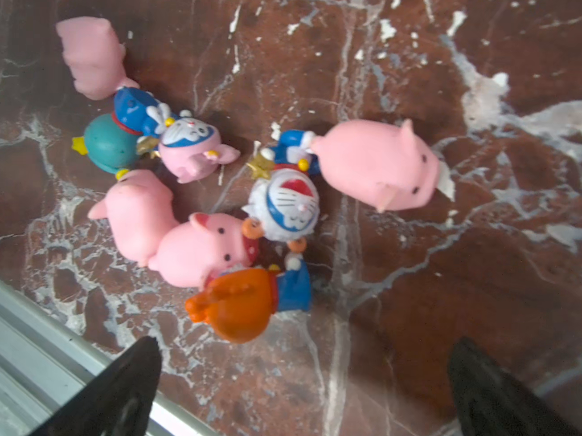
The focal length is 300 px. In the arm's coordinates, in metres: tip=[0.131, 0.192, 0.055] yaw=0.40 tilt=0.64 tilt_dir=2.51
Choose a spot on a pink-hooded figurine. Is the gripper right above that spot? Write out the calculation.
Pink-hooded figurine: pixel (92, 53)
Where the gripper would land: (334, 302)
Error right in the picture ≈ -0.115 m
Error up in the picture ≈ 0.116 m
Picture right, in the arm's axes = (cos(yaw), sin(yaw)) = (cos(0.40), sin(0.40)) = (0.921, 0.389)
Picture up, in the arm's axes = (-sin(yaw), cos(yaw)) = (-0.389, 0.921)
Move = error right · picture right + error up · picture up = -0.115 · (0.921, 0.389) + 0.116 · (-0.389, 0.921) = (-0.151, 0.062) m
Target = tip + move = (0.131, 0.192) + (-0.151, 0.062) = (-0.020, 0.254) m
Length of the move = √((-0.151)² + 0.062²) = 0.163 m
Lined up (within 0.02 m)? 0.163 ≥ 0.02, so no
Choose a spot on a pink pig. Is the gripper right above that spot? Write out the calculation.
Pink pig: pixel (134, 205)
Where the gripper would land: (334, 302)
Error right in the picture ≈ -0.095 m
Error up in the picture ≈ 0.042 m
Picture right, in the arm's axes = (cos(yaw), sin(yaw)) = (cos(0.40), sin(0.40)) = (0.921, 0.389)
Picture up, in the arm's axes = (-sin(yaw), cos(yaw)) = (-0.389, 0.921)
Move = error right · picture right + error up · picture up = -0.095 · (0.921, 0.389) + 0.042 · (-0.389, 0.921) = (-0.104, 0.002) m
Target = tip + move = (0.131, 0.192) + (-0.104, 0.002) = (0.027, 0.194) m
Length of the move = √((-0.104)² + 0.002²) = 0.104 m
Lined up (within 0.02 m)? 0.104 ≥ 0.02, so no
